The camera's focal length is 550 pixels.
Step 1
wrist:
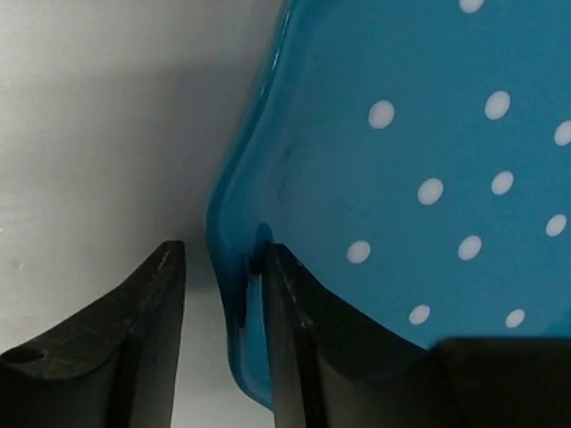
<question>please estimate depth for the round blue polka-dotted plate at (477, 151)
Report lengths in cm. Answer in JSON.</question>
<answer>{"value_cm": 16.4}</answer>
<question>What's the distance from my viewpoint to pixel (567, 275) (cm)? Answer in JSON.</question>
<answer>{"value_cm": 20.3}</answer>
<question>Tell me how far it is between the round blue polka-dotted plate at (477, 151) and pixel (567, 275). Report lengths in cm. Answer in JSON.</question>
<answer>{"value_cm": 6.9}</answer>
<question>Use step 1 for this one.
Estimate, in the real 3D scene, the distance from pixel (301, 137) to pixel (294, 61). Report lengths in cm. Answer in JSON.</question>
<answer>{"value_cm": 2.0}</answer>
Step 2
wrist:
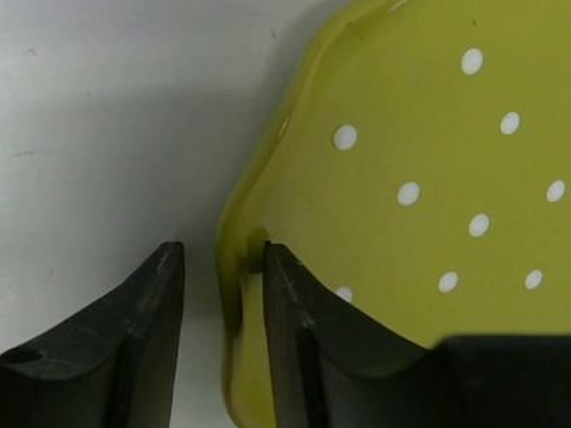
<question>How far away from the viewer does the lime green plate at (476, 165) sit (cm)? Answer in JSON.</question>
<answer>{"value_cm": 17.0}</answer>
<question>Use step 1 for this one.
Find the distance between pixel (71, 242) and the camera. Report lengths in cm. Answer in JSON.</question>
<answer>{"value_cm": 13.6}</answer>
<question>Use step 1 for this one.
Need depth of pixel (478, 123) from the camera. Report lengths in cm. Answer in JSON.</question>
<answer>{"value_cm": 15.9}</answer>
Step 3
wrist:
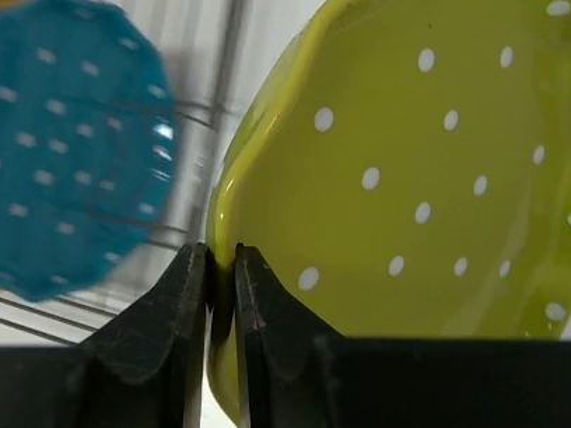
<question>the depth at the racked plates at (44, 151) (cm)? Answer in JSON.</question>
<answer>{"value_cm": 31.7}</answer>
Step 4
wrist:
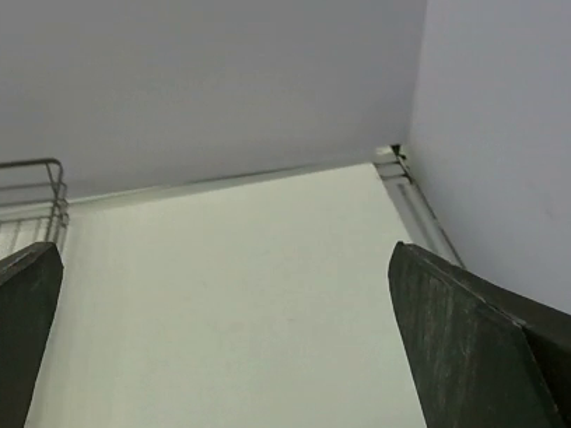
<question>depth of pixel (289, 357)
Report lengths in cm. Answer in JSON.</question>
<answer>{"value_cm": 62.4}</answer>
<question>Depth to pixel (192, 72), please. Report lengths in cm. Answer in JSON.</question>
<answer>{"value_cm": 70.3}</answer>
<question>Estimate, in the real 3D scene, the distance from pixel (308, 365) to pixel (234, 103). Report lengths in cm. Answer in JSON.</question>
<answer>{"value_cm": 35.8}</answer>
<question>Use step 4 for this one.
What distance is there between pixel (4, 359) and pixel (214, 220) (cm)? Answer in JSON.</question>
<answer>{"value_cm": 66.4}</answer>
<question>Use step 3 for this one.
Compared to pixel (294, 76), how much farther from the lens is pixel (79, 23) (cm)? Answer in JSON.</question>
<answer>{"value_cm": 18.9}</answer>
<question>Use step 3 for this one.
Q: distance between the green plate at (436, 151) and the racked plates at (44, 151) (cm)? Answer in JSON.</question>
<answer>{"value_cm": 23.6}</answer>
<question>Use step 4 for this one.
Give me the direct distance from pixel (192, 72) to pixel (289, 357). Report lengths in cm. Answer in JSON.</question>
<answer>{"value_cm": 37.4}</answer>
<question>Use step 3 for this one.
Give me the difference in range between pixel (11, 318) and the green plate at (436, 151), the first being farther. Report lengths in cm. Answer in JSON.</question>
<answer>{"value_cm": 28.6}</answer>
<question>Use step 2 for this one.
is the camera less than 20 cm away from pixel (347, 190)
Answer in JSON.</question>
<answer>{"value": true}</answer>
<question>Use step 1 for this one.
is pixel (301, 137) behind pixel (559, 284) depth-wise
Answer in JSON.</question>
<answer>{"value": false}</answer>
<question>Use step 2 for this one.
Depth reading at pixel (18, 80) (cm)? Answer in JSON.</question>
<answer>{"value_cm": 11.6}</answer>
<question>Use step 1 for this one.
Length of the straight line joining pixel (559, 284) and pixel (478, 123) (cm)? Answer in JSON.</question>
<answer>{"value_cm": 7.8}</answer>
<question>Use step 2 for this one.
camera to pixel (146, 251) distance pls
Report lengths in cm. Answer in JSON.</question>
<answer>{"value_cm": 14.4}</answer>
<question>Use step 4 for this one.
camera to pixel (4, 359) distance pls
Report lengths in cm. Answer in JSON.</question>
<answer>{"value_cm": 11.0}</answer>
